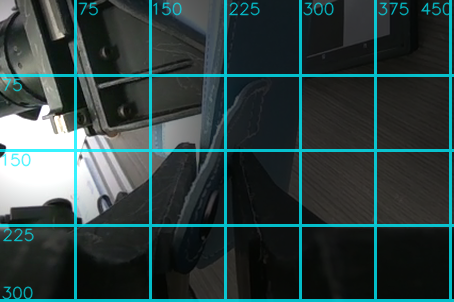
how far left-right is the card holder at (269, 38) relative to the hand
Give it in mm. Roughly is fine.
From here, 17 millimetres right.
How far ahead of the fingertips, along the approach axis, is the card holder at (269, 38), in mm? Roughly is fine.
Around 20 millimetres forward.
